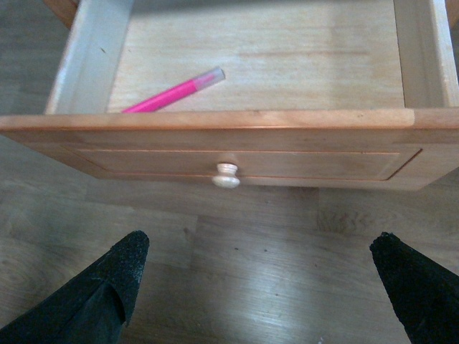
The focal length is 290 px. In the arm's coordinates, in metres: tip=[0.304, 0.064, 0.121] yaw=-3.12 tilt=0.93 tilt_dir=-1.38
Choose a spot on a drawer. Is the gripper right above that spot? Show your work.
Drawer: pixel (337, 96)
Where the gripper would land: (288, 281)
Offset right in the picture ≈ 0.069 m
Offset up in the picture ≈ 0.169 m
Picture right, in the arm's axes = (cos(yaw), sin(yaw)) = (cos(-3.12), sin(-3.12)) = (-1.000, -0.022)
Picture up, in the arm's axes = (-sin(yaw), cos(yaw)) = (0.022, -1.000)
Move = offset right · picture right + offset up · picture up = 0.069 · (-1.000, -0.022) + 0.169 · (0.022, -1.000) = (-0.065, -0.171) m
New position = tip + move = (0.304, 0.064) + (-0.065, -0.171) = (0.239, -0.107) m
Length of the move = √((-0.065)² + (-0.171)²) = 0.183 m
Lined up (within 0.02 m)? 0.183 ≥ 0.02, so no
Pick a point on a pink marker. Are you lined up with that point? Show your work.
Pink marker: pixel (168, 97)
Where the gripper would land: (288, 281)
Offset right in the picture ≈ -0.110 m
Offset up in the picture ≈ 0.181 m
Picture right, in the arm's axes = (cos(yaw), sin(yaw)) = (cos(-3.12), sin(-3.12)) = (-1.000, -0.022)
Picture up, in the arm's axes = (-sin(yaw), cos(yaw)) = (0.022, -1.000)
Move = offset right · picture right + offset up · picture up = -0.110 · (-1.000, -0.022) + 0.181 · (0.022, -1.000) = (0.114, -0.179) m
New position = tip + move = (0.304, 0.064) + (0.114, -0.179) = (0.418, -0.115) m
Length of the move = √(0.114² + (-0.179)²) = 0.212 m
Lined up (within 0.02 m)? 0.212 ≥ 0.02, so no
